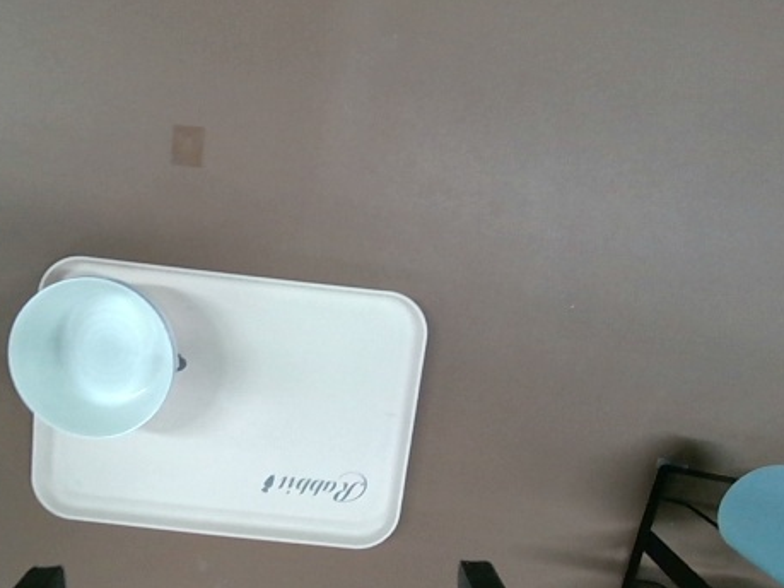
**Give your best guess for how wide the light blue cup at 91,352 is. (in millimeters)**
Probably around 119 millimeters.

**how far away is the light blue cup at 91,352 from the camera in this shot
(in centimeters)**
Roughly 51.5 centimeters from the viewpoint.

